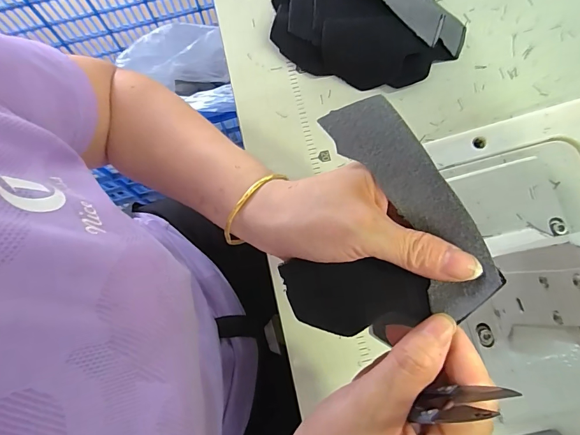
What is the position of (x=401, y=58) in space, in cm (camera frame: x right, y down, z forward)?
(10.7, -15.2, 36.0)

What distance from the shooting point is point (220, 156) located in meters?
0.251

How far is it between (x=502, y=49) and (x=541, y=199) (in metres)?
0.171

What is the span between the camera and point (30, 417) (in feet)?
0.493

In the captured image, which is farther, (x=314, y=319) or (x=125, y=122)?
(x=125, y=122)

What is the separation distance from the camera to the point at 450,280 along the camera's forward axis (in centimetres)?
18.7

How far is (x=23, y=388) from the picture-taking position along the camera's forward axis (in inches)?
5.93

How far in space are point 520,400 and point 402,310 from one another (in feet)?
0.590

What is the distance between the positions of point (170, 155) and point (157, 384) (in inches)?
6.11

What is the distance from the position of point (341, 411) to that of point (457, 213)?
0.111 meters

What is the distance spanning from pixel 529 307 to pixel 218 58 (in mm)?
675

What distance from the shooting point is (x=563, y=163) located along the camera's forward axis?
332 millimetres

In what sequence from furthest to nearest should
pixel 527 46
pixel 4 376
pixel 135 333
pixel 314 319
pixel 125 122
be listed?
1. pixel 527 46
2. pixel 125 122
3. pixel 314 319
4. pixel 135 333
5. pixel 4 376

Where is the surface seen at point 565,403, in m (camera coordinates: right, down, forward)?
(0.211, 0.143, 0.287)

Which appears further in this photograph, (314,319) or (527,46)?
(527,46)

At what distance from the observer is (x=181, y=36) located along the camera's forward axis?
719 millimetres

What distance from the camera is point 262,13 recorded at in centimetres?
40.4

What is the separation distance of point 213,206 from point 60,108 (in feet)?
0.379

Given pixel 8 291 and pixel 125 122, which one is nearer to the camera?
pixel 8 291

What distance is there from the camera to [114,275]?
0.181 m

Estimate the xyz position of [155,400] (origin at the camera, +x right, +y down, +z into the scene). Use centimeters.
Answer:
(-6.7, 9.1, 18.6)

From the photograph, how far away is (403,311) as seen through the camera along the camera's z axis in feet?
0.656

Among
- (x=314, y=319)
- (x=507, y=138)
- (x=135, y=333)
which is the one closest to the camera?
(x=135, y=333)
